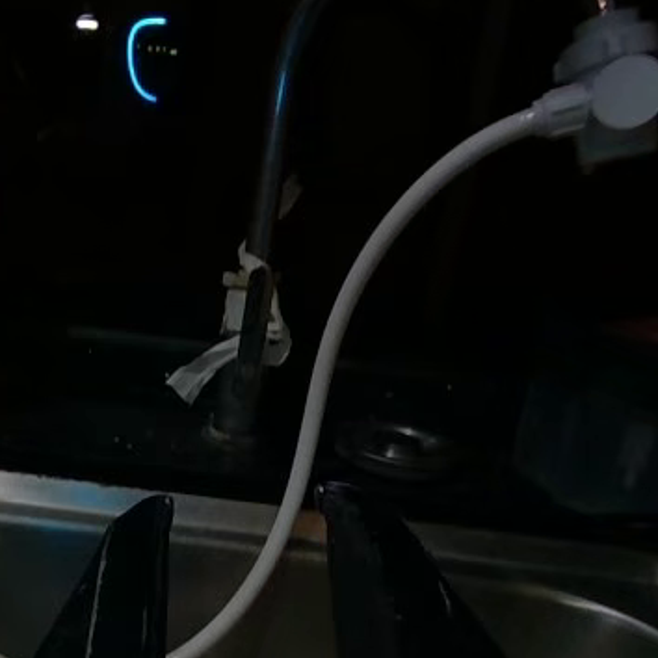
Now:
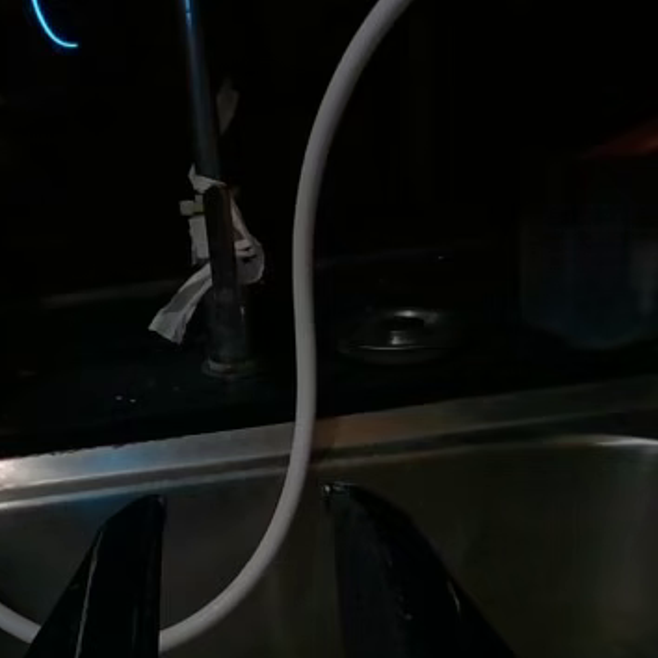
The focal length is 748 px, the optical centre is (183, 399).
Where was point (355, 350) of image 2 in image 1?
[352, 453]
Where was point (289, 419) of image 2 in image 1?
[274, 500]
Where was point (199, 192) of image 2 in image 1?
[245, 269]
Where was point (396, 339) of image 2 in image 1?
[391, 452]
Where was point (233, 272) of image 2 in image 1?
[259, 350]
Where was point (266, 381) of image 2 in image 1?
[260, 461]
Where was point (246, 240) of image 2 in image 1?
[277, 324]
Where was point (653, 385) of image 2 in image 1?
[620, 558]
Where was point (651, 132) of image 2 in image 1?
out of view
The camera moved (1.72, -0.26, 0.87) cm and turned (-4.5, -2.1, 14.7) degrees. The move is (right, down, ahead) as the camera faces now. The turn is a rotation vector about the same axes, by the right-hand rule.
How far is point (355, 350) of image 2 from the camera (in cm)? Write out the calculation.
Match in image 1: (352, 453)
Lens distortion: small
Without the rotation = (352, 453) rotated by (4.5, 2.1, -14.7) degrees = (381, 346)
Shift in x = 381 - 355 = 26 px
Pixels from centre = 381 - 183 = 198 px
Depth = (focal length * move right - pixels from centre * move ahead) / shift = (748 * 1.72 - 198 * 0.87) / 26 = (1286.56 - 172.26) / 26 = 1114.3 / 26 = 42.9 cm
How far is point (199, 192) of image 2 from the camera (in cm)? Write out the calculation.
Match in image 1: (245, 269)
Lens distortion: small
Without the rotation = (245, 269) rotated by (4.5, 2.1, -14.7) degrees = (230, 192)
Shift in x = 230 - 199 = 31 px
Pixels from centre = 230 - 183 = 47 px
Depth = (focal length * move right - pixels from centre * move ahead) / shift = (748 * 1.72 - 47 * 0.87) / 31 = (1286.56 - 40.89) / 31 = 1245.67 / 31 = 40.2 cm
